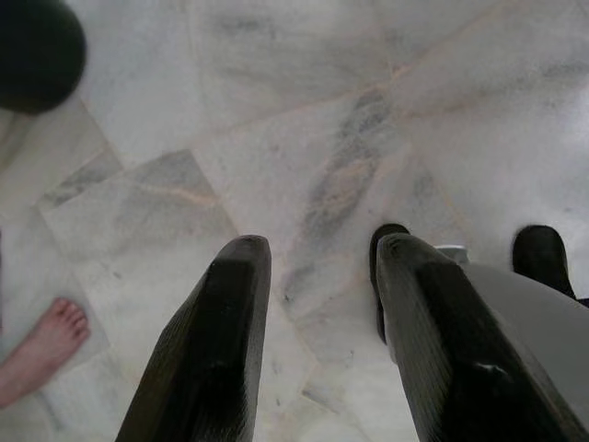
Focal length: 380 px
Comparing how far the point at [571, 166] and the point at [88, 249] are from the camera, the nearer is the point at [571, 166].
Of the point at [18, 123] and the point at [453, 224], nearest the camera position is the point at [453, 224].
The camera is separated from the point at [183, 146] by 665 mm.
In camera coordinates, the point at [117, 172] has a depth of 695 mm.
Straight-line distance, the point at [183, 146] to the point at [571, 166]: 640 mm.
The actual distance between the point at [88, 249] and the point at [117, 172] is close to 160 mm.
